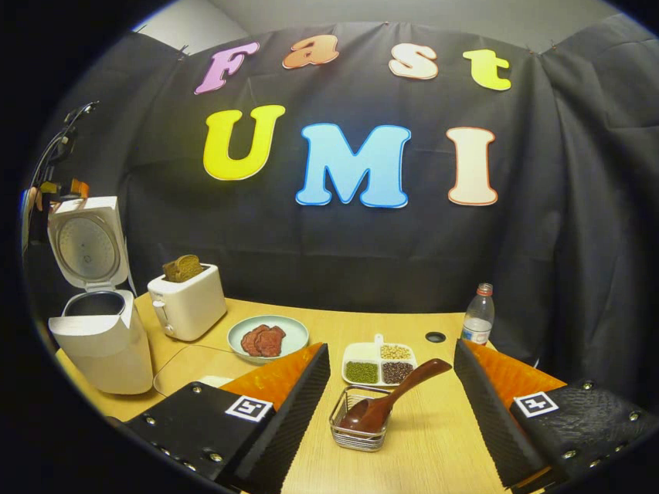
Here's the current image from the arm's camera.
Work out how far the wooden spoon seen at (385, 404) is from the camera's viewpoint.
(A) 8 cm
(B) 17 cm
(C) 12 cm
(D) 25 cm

D

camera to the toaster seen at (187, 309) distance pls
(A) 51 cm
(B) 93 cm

A

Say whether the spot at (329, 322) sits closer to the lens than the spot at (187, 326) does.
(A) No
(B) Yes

A

